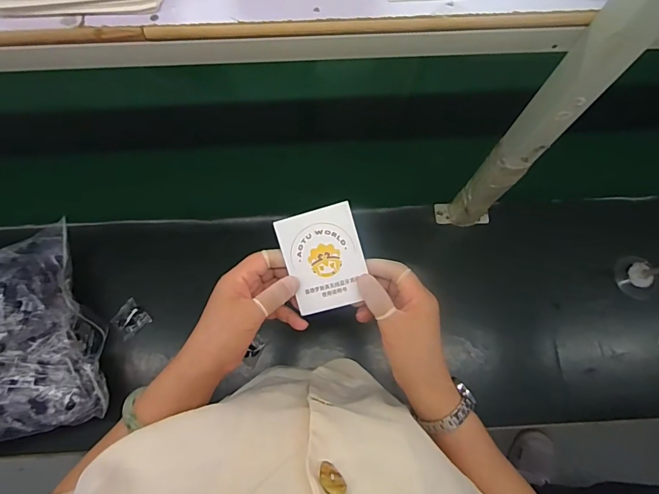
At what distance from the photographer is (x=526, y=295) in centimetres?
76.9

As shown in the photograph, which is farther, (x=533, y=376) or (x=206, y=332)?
(x=533, y=376)

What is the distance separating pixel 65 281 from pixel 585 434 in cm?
128.1

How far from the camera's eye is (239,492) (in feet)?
0.862

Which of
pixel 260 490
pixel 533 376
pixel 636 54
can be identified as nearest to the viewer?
pixel 260 490

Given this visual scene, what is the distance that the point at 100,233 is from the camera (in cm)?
76.9

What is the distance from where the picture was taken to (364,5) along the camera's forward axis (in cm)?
36.2

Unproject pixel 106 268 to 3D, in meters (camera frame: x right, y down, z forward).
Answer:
(-0.427, 0.040, 0.787)

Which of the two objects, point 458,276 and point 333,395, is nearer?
point 333,395

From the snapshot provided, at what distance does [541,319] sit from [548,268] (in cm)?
9.3

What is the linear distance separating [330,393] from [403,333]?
119 millimetres

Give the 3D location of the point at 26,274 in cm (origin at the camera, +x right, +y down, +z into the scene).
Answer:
(-46.6, 4.0, 63.2)

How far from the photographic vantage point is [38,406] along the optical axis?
593 millimetres

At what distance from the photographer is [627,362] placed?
69.5 centimetres

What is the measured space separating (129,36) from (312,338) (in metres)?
0.742

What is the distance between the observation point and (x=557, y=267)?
0.732m

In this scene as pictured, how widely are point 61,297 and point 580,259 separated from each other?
88.1 cm

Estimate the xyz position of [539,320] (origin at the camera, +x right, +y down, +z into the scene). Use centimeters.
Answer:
(37.7, 12.9, 74.5)

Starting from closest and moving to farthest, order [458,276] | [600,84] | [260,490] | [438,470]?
[260,490] → [438,470] → [600,84] → [458,276]

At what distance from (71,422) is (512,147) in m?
0.730

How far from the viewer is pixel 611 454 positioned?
41.67 inches

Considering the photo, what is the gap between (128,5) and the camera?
0.345 metres

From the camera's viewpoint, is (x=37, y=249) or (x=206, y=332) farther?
(x=37, y=249)
